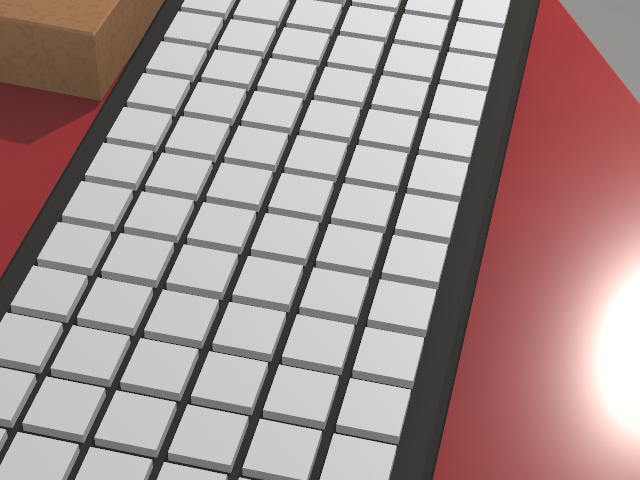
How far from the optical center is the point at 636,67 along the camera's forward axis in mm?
1927

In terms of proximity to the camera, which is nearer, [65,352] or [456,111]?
[65,352]

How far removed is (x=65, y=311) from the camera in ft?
1.240

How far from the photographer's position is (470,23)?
0.485 m

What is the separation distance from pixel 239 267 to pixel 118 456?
76mm

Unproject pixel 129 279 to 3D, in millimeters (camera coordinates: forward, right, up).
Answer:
(390, -53, -11)

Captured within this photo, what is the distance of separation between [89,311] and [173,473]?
0.061m

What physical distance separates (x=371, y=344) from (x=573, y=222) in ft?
0.323

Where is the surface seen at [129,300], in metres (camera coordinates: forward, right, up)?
(0.381, -0.052, -0.016)

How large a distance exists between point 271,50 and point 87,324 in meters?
0.139

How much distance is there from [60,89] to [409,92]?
11.9cm

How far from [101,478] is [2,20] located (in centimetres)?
18.9

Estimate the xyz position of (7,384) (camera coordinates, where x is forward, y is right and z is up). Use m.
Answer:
(0.358, -0.080, -0.037)

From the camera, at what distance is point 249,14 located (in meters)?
0.486

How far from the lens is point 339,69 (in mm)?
463

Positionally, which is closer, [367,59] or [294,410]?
[294,410]

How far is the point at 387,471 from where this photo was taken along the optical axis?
0.340 metres

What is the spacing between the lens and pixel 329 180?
16.72 inches

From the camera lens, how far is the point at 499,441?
371mm

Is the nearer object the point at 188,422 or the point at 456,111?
the point at 188,422

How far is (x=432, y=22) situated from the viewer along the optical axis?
48.5 centimetres
